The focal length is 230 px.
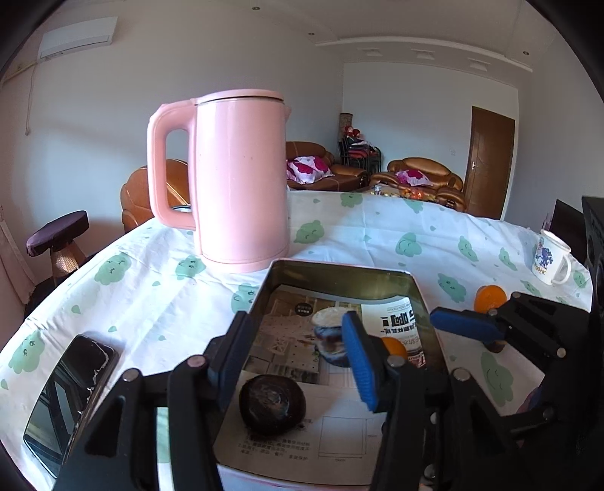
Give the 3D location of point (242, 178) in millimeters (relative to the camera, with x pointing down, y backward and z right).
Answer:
(-91, -248, -61)

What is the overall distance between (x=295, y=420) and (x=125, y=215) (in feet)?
6.86

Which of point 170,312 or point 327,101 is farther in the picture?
point 327,101

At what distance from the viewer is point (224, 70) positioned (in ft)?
6.33

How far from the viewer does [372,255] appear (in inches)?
13.44

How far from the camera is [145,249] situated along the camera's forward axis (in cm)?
29.7

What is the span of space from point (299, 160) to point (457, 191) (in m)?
2.46

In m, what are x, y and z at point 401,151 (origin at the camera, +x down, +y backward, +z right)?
(-1.971, -3.616, 1.955)

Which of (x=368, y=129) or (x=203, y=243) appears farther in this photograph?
(x=368, y=129)

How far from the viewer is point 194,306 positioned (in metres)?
0.23

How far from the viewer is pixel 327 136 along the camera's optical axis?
12.656ft

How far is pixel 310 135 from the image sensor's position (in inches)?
138.01

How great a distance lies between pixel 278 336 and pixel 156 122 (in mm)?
268

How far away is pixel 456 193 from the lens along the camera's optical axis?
274.7 cm

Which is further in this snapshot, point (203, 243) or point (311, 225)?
point (311, 225)

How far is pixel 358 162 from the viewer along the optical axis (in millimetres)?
3684

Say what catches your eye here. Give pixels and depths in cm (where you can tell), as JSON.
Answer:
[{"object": "metal tray", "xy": [341, 272], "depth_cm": 23.5}, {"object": "tall pink kettle", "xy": [238, 181], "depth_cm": 24.8}, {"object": "cut fruit", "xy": [327, 335], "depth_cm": 16.3}, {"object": "printed mug", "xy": [549, 257]}, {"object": "dark round fruit", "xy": [271, 404], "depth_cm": 11.6}, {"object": "phone", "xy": [67, 396]}]

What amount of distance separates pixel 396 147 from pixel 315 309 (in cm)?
442.0
